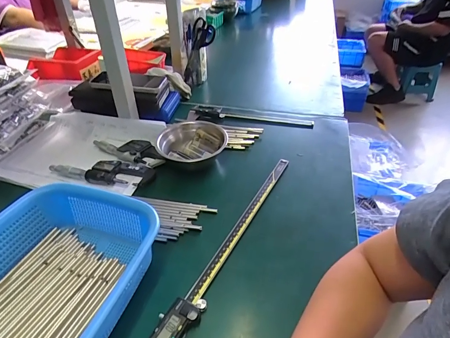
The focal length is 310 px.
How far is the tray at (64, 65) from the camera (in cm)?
83.6
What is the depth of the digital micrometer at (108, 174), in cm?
55.9
